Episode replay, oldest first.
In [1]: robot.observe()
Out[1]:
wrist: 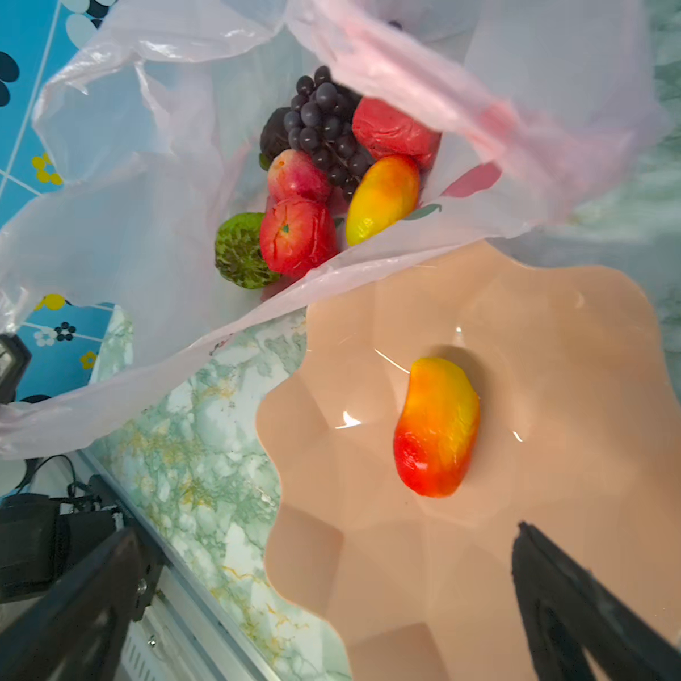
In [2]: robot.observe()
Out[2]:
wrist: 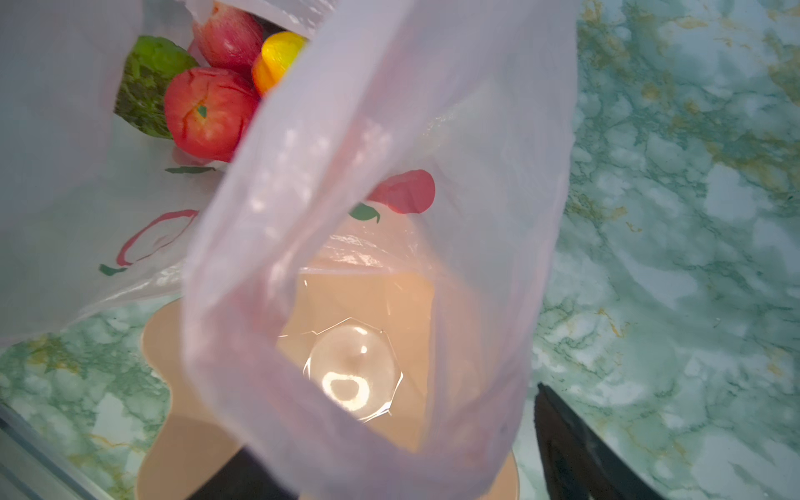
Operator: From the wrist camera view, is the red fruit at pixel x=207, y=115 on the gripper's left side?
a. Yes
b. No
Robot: a
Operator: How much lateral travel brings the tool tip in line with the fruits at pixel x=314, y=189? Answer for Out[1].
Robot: Left 3 millimeters
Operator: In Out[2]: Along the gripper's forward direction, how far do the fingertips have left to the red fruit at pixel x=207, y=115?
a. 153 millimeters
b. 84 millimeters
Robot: a
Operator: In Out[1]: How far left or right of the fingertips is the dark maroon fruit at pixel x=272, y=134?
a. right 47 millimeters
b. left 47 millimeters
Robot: b
